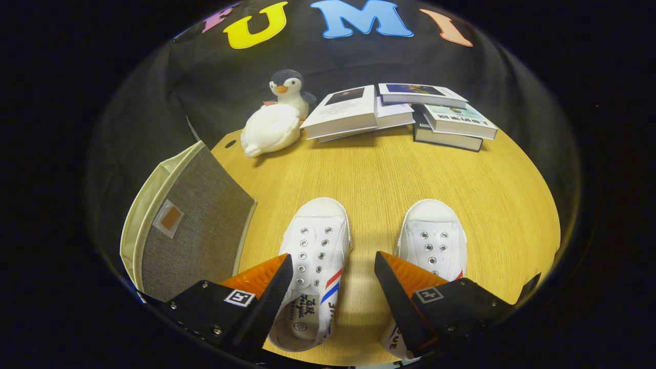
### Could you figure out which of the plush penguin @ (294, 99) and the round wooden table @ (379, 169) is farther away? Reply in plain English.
Of the plush penguin @ (294, 99) and the round wooden table @ (379, 169), the one sitting further away is the plush penguin.

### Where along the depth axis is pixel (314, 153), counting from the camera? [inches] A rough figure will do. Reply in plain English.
The distance from the camera to pixel (314, 153) is 15 inches.

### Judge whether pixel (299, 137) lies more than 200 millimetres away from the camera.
yes

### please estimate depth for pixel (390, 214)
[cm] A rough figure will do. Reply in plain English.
Seen from the camera, pixel (390, 214) lies at a depth of 24 centimetres.

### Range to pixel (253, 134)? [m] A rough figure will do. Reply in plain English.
The distance between the lens and pixel (253, 134) is 0.36 metres.

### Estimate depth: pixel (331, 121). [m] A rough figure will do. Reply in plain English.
Pixel (331, 121) sits 0.31 metres from the camera.

